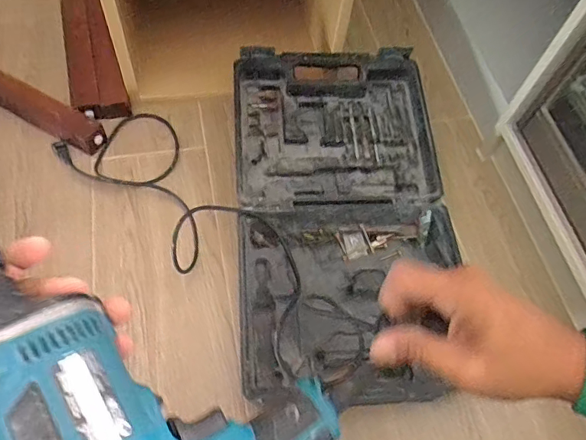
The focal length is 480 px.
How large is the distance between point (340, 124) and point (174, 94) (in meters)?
0.33

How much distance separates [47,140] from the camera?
2.833ft

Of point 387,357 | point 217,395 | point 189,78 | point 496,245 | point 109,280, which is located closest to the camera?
point 387,357

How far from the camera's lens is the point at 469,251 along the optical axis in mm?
839

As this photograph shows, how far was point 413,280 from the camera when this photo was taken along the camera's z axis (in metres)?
0.34

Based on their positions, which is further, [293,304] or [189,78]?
[189,78]

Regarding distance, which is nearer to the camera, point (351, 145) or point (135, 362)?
point (135, 362)

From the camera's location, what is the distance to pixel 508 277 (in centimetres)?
82.2

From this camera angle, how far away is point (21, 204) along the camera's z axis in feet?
2.67

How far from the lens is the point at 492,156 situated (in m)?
0.91

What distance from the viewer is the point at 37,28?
100.5cm

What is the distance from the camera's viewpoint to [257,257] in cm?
73.1

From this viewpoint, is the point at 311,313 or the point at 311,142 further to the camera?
the point at 311,142

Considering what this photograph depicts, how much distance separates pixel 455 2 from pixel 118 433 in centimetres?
106.9

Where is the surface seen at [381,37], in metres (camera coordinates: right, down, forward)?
(0.218, -0.453, 1.206)

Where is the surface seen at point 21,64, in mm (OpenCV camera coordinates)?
(-549, -315, 962)

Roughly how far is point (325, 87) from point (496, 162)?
347 mm

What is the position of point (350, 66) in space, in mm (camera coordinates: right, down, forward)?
(106, -284, 899)

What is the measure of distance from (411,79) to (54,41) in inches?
28.57

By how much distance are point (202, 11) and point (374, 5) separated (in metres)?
0.49

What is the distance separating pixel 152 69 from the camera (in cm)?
92.6

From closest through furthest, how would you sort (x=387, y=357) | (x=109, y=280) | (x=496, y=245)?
(x=387, y=357) < (x=109, y=280) < (x=496, y=245)

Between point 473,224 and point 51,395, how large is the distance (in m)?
0.75
